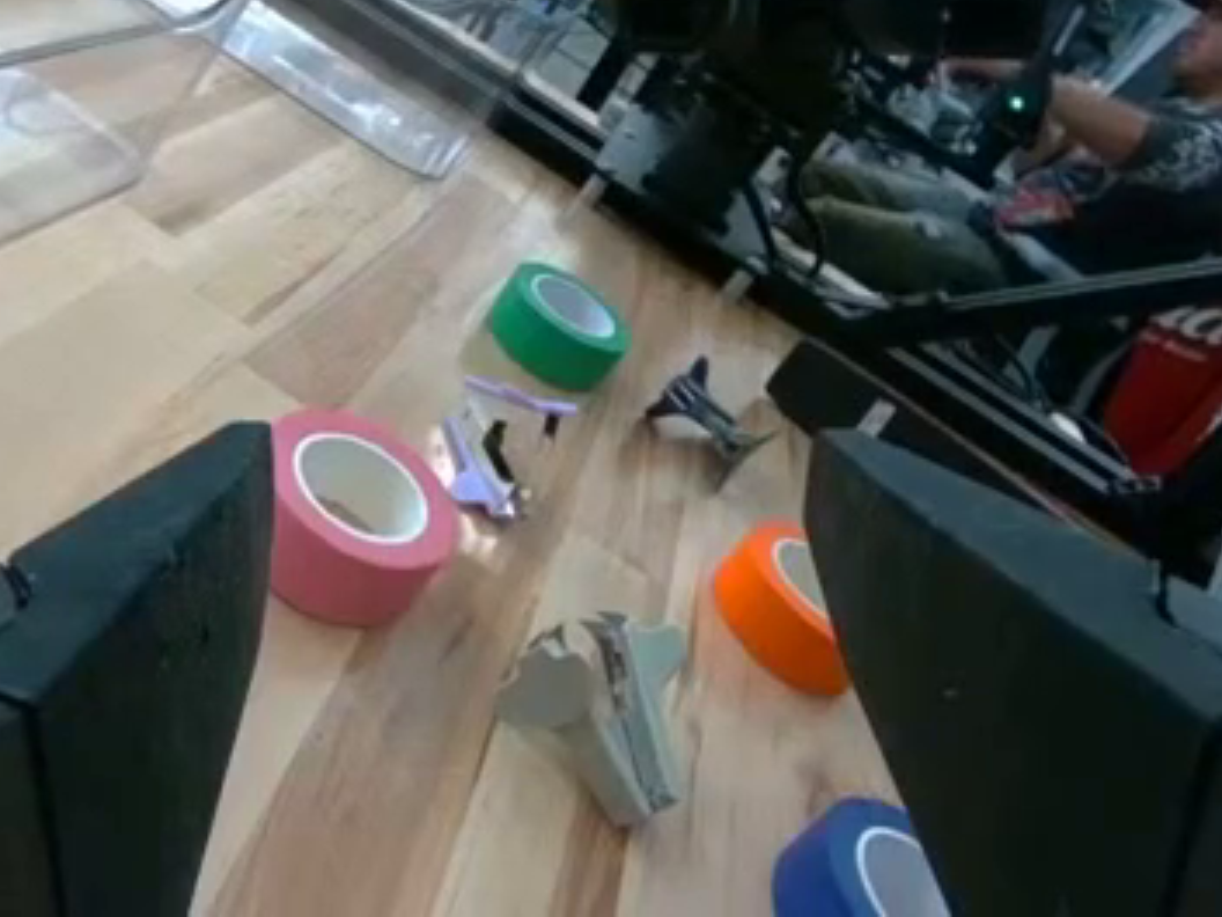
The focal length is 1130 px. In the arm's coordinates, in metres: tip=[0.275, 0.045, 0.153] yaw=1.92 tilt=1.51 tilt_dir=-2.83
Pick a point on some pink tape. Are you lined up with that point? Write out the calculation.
Pink tape: pixel (355, 508)
Spot straight below the gripper: below the picture
Error right in the picture ≈ 0.030 m
Error up in the picture ≈ 0.183 m
Picture right, in the arm's axes = (cos(yaw), sin(yaw)) = (cos(1.92), sin(1.92)) = (-0.342, 0.940)
Picture up, in the arm's axes = (-sin(yaw), cos(yaw)) = (-0.940, -0.342)
Move = error right × picture right + error up × picture up = 0.030 × (-0.342, 0.940) + 0.183 × (-0.940, -0.342) = (-0.182, -0.034) m
Goal = tip + move = (0.275, 0.045) + (-0.182, -0.034) = (0.093, 0.011) m
Length of the move = √((-0.182)² + (-0.034)²) = 0.185 m
Lined up (within 0.02 m)? 0.185 ≥ 0.02, so no
